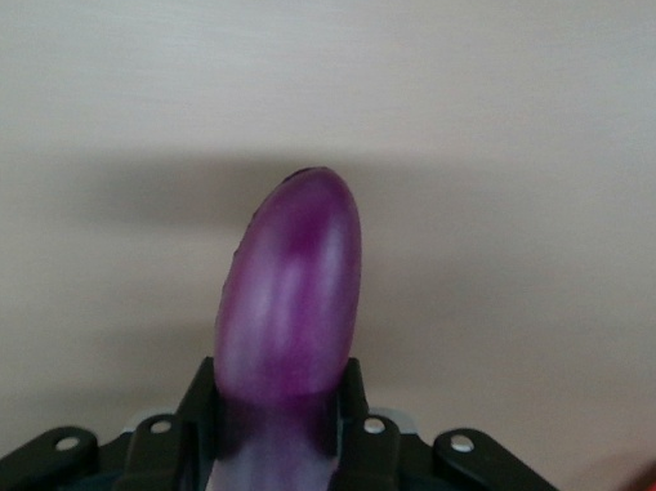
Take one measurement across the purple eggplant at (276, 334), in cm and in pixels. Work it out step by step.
Real span ≈ 3.7 cm
Endpoints: (217, 326), (350, 345)
Apparent span = √((350 - 217)² + (345 - 326)²) = 134 px
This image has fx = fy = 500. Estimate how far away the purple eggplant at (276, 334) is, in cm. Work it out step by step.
Depth = focal length × real span / apparent span = 500 × 3.7 / 134 = 13.8 cm
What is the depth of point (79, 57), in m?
0.192
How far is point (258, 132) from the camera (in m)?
0.205
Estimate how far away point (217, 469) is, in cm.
13.6
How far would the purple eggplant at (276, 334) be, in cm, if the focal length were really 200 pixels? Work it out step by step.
Depth = focal length × real span / apparent span = 200 × 3.7 / 134 = 5.5 cm
